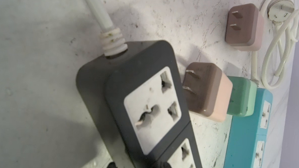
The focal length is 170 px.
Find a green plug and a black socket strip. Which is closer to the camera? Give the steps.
Green plug: at (241, 98), depth ≈ 18.5 cm
Black socket strip: at (154, 115), depth ≈ 9.3 cm
Depths: 9.3 < 18.5
Closer to the camera: black socket strip
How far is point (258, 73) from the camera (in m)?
0.293
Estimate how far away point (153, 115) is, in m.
0.093
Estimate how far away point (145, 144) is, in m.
0.089
